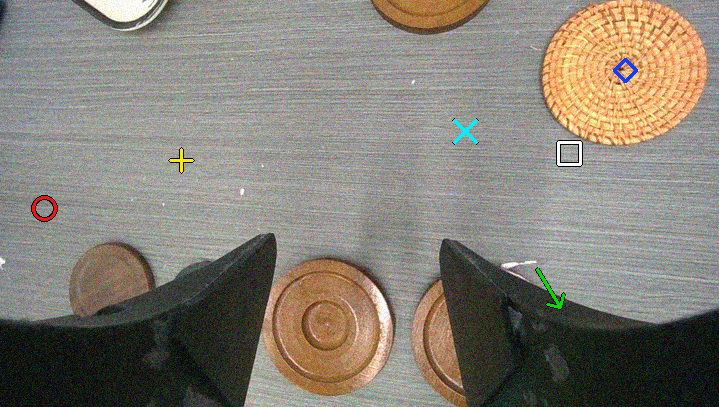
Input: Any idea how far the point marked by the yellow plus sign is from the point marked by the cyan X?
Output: ~9.9 inches
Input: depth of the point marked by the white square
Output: ~10.7 inches
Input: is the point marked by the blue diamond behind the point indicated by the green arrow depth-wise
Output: yep
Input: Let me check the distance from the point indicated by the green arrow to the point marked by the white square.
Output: ~9.1 inches
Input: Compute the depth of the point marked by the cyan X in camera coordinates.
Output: ~11.3 inches
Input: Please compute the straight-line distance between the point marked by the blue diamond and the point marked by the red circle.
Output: ~20.8 inches
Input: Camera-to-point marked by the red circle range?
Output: ~14.3 inches
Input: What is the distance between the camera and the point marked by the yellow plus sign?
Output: ~13.2 inches
